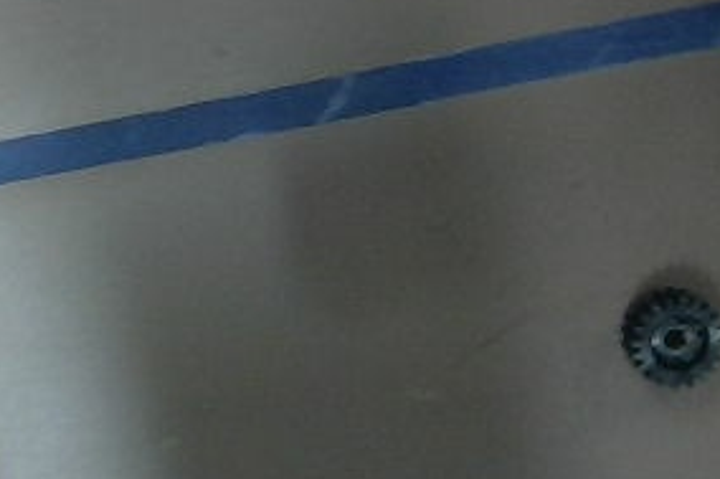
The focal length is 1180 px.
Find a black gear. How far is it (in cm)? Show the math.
Pixel: (673, 333)
Edge pixels: (637, 300), (709, 372)
Size in the image = √((709 - 637)² + (372 - 300)²) = 102 px
Actual size ≈ 2.4 cm
Depth = focal length × actual size / size in the image = 1180 × 2.4 / 102 = 27.8 cm
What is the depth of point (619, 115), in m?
0.269
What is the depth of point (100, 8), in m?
0.270
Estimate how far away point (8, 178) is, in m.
0.277
